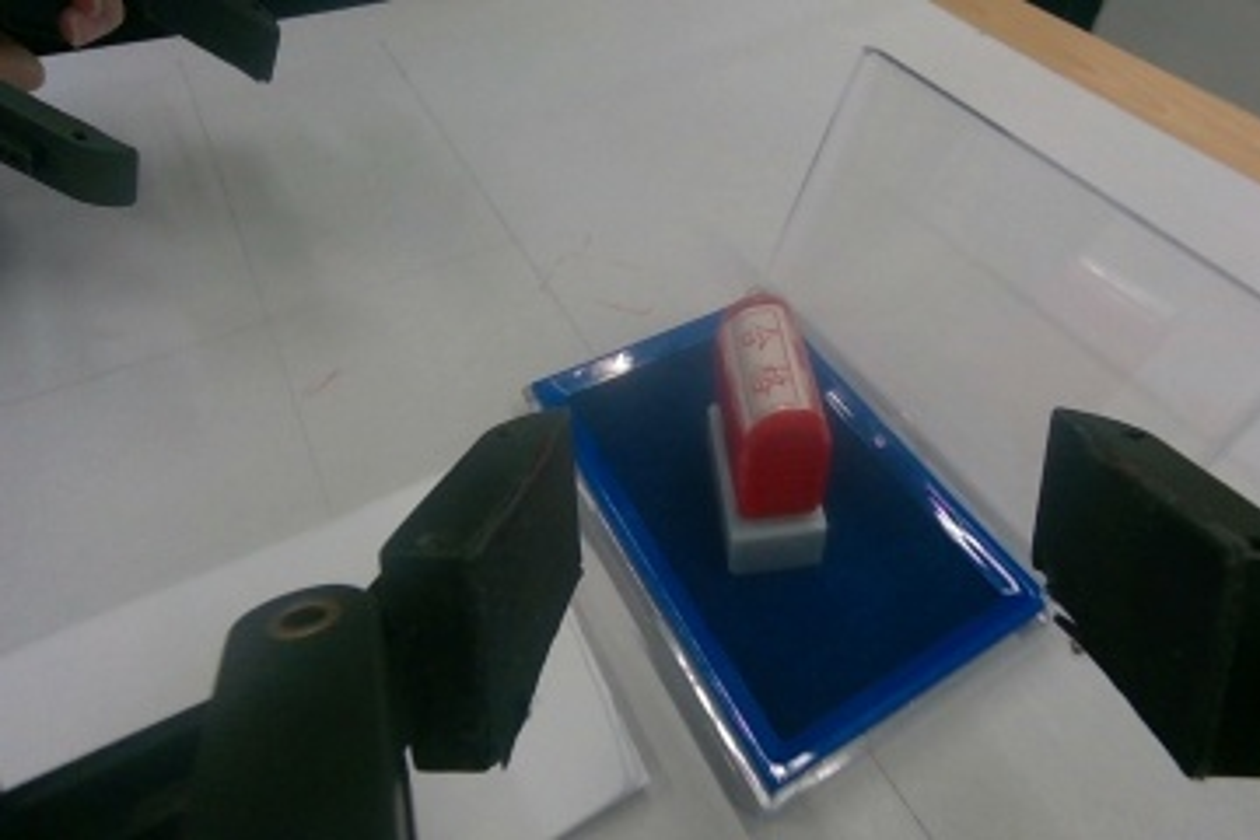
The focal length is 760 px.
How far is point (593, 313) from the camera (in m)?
0.273
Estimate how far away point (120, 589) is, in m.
0.201
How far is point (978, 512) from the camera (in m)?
0.221
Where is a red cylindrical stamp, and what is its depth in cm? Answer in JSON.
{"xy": [775, 425], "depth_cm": 15.9}
